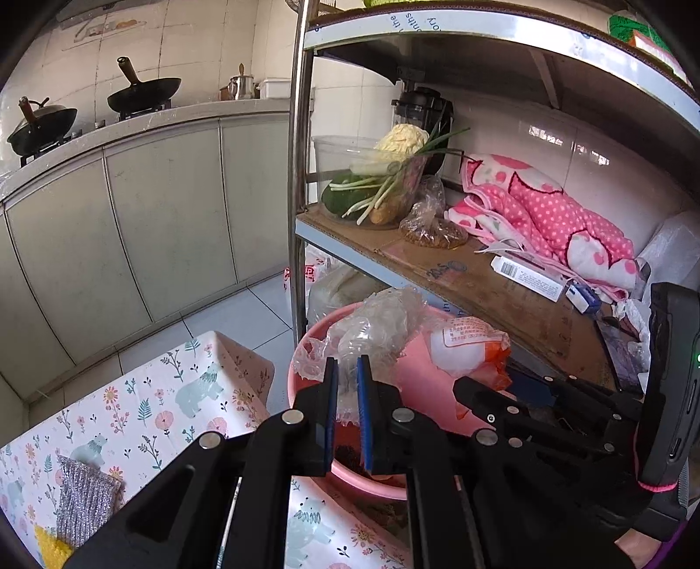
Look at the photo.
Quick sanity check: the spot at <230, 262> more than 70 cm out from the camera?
yes
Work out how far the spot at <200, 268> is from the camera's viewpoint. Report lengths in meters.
About 0.886 m from the camera.
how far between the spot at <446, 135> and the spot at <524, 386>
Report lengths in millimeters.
Around 399 mm.
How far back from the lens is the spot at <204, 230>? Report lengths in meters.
The depth is 0.828 m.
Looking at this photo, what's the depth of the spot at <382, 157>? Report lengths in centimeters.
37.3 cm, roughly.
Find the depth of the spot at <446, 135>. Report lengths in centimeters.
Its depth is about 36.9 cm.
